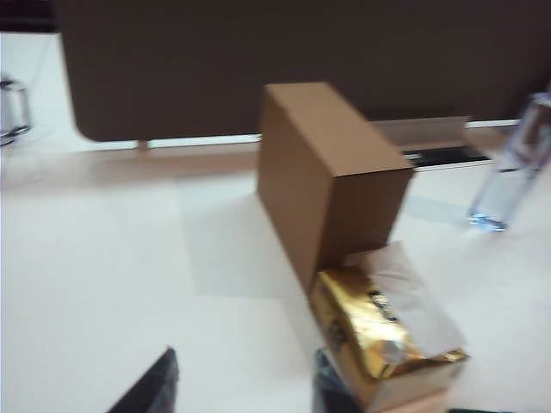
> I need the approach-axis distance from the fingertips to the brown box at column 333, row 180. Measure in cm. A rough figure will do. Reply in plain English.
Along the gripper's pointing direction, the brown box at column 333, row 180 lies ahead of the fingertips by 26 cm.
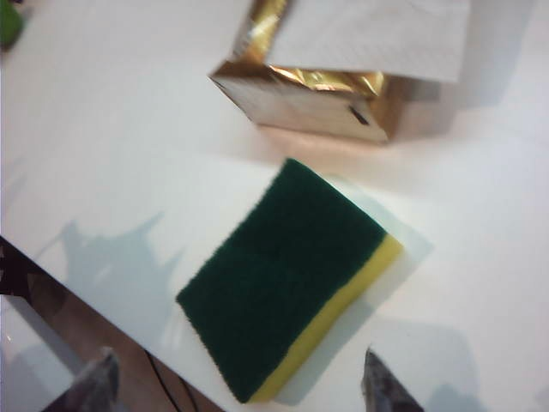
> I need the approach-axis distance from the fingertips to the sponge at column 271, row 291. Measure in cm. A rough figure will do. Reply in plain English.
Along the gripper's pointing direction, the sponge at column 271, row 291 lies ahead of the fingertips by 8 cm.
